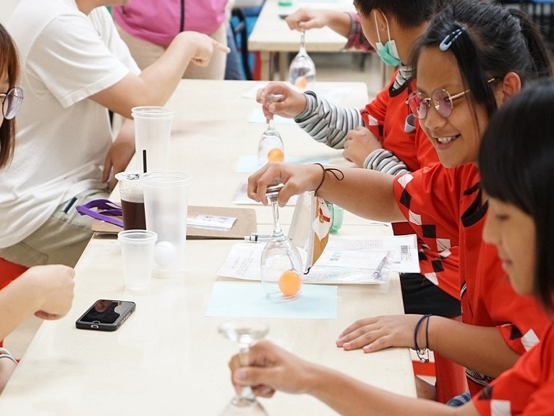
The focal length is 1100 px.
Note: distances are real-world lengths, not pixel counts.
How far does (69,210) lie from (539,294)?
6.07 ft

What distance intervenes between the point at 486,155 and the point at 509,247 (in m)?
0.11

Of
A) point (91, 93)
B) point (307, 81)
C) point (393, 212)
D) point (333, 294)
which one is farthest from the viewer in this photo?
point (307, 81)

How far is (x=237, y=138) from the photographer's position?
3247 millimetres

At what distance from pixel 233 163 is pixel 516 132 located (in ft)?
5.76

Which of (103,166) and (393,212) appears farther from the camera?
(103,166)

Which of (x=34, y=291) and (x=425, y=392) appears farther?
(x=425, y=392)

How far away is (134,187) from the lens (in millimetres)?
2249

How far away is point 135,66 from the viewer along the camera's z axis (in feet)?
11.3

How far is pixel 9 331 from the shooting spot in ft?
5.53

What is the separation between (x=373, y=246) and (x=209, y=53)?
4.18 feet

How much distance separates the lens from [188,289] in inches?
81.1

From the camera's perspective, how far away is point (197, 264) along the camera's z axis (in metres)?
2.21

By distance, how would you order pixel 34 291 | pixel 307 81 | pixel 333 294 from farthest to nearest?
pixel 307 81 → pixel 333 294 → pixel 34 291

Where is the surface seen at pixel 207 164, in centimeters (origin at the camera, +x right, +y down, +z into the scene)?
(-19, -12, 295)

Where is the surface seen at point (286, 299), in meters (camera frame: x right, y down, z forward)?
(0.02, 0.17, 2.01)

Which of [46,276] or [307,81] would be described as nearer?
[46,276]

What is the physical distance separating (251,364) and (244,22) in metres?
5.30

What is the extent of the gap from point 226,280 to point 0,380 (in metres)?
0.46

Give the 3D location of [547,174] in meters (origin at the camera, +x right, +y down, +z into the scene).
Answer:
(0.29, -0.04, 1.21)

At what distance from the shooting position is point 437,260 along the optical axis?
2515 millimetres

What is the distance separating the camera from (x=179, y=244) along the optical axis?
2171 mm

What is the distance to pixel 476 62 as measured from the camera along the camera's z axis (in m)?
1.95
